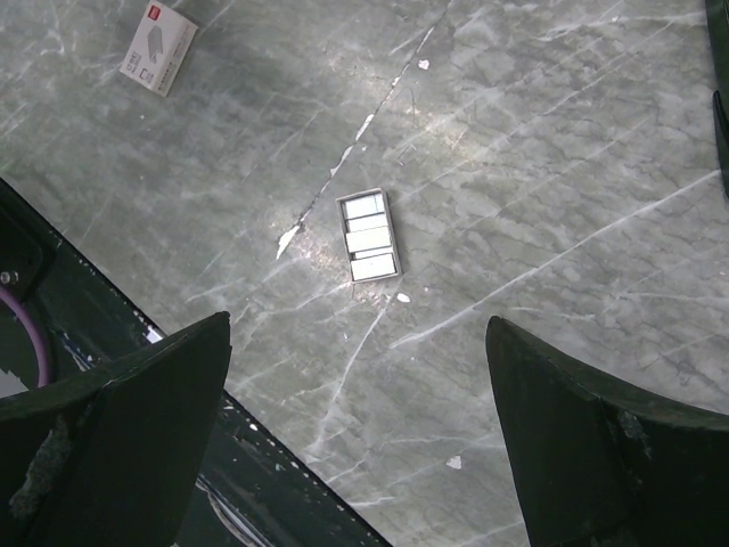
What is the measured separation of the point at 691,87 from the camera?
0.764 feet

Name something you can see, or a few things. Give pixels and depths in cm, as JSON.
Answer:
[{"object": "tray", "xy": [369, 238], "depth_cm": 27.3}, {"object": "table", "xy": [359, 323], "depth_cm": 28.9}]

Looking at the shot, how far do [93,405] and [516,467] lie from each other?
0.100 metres

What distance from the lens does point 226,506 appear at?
12.54 inches

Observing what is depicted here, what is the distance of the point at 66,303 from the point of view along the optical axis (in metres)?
0.352

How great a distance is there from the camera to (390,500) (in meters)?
0.289

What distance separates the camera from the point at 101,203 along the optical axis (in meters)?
0.342

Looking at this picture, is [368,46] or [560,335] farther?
[368,46]

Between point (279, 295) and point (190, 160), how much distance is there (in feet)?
0.385

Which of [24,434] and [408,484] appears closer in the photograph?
[24,434]

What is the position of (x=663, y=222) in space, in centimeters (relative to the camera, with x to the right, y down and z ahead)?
(15.6, -2.6, 23.9)

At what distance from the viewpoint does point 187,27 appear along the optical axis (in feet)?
1.029

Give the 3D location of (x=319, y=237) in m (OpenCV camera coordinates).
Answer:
(-0.035, -0.022, 0.294)

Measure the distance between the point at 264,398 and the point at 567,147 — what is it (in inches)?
9.83

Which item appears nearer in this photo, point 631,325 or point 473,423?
point 631,325

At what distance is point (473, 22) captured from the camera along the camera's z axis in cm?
26.1

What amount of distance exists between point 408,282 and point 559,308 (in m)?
0.089

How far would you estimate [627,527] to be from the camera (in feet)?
0.228
